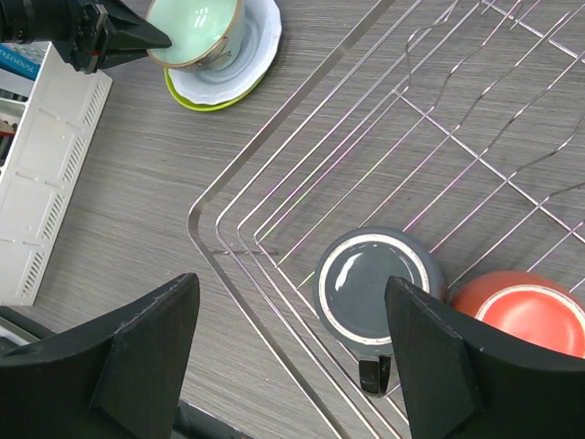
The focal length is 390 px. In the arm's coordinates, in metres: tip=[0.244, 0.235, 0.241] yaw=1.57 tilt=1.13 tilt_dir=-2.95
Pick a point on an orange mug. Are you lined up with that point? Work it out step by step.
Orange mug: pixel (520, 303)
Going straight down, the gripper lands at: (359, 303)
Error right in the image: about 0.090 m
Error up in the image: about -0.004 m
Image right, in the arm's axes = (cos(yaw), sin(yaw)) = (cos(1.57), sin(1.57)) = (0.001, 1.000)
Image up, in the arm's axes = (-sin(yaw), cos(yaw)) = (-1.000, 0.001)
Move = error right * image right + error up * image up = 0.090 * (0.001, 1.000) + (-0.004) * (-1.000, 0.001) = (0.004, 0.090) m
Target = tip + move = (0.244, 0.235) + (0.004, 0.090) = (0.248, 0.325) m
Distance to move = sqrt(0.004^2 + 0.090^2) = 0.090 m
Lined up (within 0.02 m)? 0.090 >= 0.02, so no
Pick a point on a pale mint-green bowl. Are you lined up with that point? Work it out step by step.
Pale mint-green bowl: pixel (203, 29)
Going straight down, the gripper lands at: (359, 303)
Error right in the image: about -0.173 m
Error up in the image: about 0.302 m
Image right, in the arm's axes = (cos(yaw), sin(yaw)) = (cos(1.57), sin(1.57)) = (0.001, 1.000)
Image up, in the arm's axes = (-sin(yaw), cos(yaw)) = (-1.000, 0.001)
Move = error right * image right + error up * image up = -0.173 * (0.001, 1.000) + 0.302 * (-1.000, 0.001) = (-0.302, -0.173) m
Target = tip + move = (0.244, 0.235) + (-0.302, -0.173) = (-0.058, 0.062) m
Distance to move = sqrt((-0.302)^2 + (-0.173)^2) = 0.348 m
Lined up (within 0.02 m)? 0.348 >= 0.02, so no
